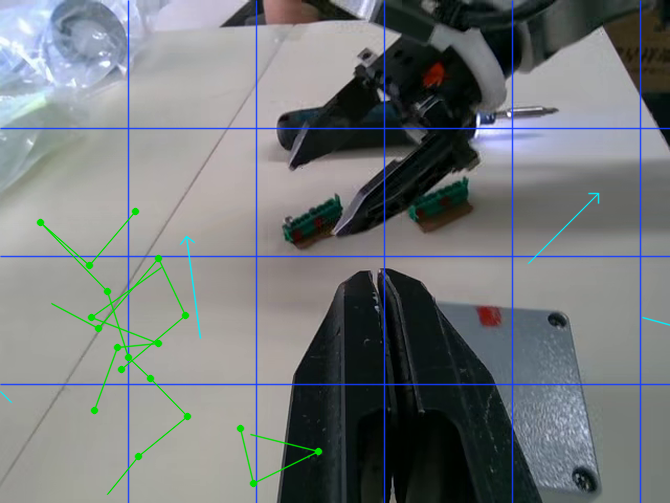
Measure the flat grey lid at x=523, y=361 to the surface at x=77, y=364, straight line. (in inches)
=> 10.3
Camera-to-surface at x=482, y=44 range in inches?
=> 8.2
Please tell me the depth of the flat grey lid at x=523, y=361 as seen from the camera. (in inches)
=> 6.6
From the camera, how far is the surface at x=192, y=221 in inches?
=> 13.2
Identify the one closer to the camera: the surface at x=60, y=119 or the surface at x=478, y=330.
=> surface at x=478, y=330
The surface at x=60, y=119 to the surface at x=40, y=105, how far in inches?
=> 0.9
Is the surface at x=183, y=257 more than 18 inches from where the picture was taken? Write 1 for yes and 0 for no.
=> 0
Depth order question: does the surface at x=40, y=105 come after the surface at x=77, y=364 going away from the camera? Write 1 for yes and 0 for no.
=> 1
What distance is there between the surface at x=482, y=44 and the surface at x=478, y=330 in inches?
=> 5.6
